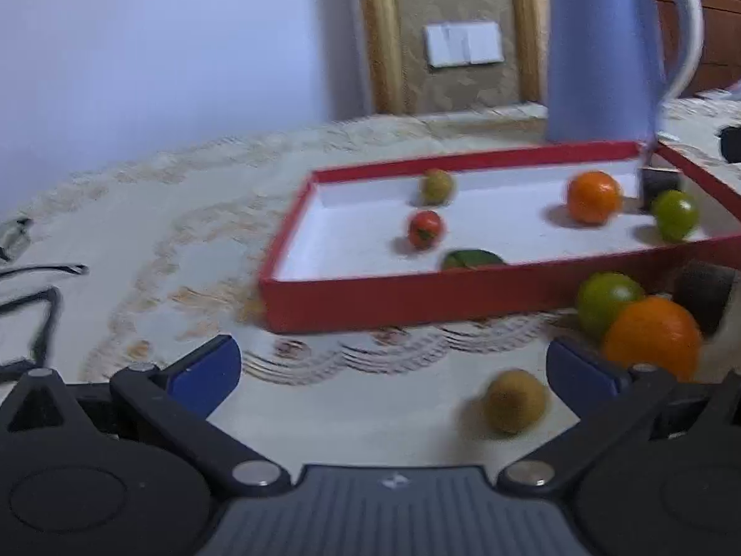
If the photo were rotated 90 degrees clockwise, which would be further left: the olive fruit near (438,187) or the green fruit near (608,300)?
the green fruit
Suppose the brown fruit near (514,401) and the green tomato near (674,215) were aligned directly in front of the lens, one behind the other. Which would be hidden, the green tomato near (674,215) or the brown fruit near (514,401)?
the green tomato
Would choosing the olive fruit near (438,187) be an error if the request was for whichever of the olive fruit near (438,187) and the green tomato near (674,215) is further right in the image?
yes
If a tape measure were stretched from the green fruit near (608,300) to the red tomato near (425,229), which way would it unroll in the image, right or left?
left
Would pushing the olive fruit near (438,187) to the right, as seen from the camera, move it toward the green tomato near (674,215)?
yes
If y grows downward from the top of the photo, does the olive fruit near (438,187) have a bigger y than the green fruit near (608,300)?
no
